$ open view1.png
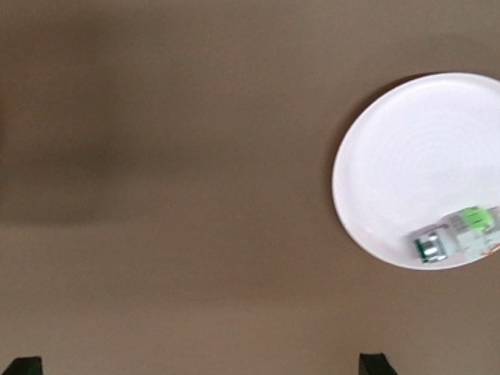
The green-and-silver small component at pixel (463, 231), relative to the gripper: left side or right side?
To grasp the green-and-silver small component at pixel (463, 231), the jaws have to slide right.
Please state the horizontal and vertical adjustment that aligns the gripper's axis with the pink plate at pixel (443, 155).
Lining up the fingers on the pink plate at pixel (443, 155) means moving them 195 millimeters to the right and 37 millimeters up.
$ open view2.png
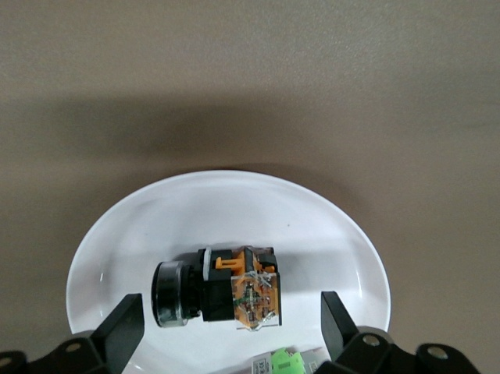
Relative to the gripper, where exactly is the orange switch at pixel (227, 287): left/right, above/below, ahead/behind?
Measured from the fingertips in the gripper frame, the orange switch at pixel (227, 287) lies 2 millimeters to the left, 11 millimeters up and 11 millimeters back.
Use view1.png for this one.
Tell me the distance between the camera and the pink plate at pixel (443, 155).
From the lens, the pink plate at pixel (443, 155) is about 468 millimeters away.
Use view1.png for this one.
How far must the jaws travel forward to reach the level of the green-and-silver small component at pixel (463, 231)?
The approach-axis offset between the TCP and the green-and-silver small component at pixel (463, 231) is 297 millimeters.
